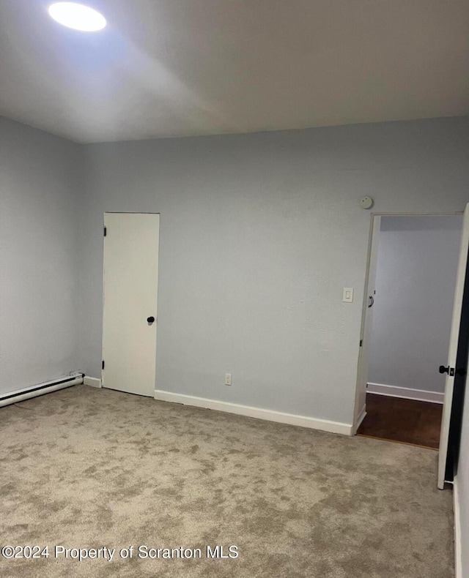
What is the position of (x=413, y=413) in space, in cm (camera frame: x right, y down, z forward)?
(189, 132, 439)

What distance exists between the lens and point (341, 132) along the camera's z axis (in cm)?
339

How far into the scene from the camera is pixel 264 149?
3.66m

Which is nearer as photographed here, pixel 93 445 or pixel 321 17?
pixel 321 17

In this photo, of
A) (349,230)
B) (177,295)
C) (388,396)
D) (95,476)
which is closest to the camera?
(95,476)

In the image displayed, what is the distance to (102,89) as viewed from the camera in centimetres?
282

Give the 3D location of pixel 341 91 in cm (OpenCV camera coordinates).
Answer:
(68, -125, 263)

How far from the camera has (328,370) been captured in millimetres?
3570

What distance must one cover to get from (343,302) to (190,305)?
57.6 inches

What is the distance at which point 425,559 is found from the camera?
6.88 ft

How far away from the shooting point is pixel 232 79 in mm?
2508

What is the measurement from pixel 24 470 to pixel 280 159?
305 cm

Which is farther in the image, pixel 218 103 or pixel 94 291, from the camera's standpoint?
pixel 94 291

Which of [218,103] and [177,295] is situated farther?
[177,295]

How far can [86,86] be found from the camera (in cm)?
279

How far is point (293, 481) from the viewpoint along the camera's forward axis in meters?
2.78

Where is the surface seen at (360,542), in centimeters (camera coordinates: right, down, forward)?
(66, 134, 220)

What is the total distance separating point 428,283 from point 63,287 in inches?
161

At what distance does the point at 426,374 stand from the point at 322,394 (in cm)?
197

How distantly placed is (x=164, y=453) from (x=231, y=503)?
776mm

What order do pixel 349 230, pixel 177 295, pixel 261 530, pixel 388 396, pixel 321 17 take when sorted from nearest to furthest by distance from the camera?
pixel 321 17 → pixel 261 530 → pixel 349 230 → pixel 177 295 → pixel 388 396

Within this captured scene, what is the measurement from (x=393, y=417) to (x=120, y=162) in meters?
3.81

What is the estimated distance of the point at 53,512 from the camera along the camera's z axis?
7.66ft
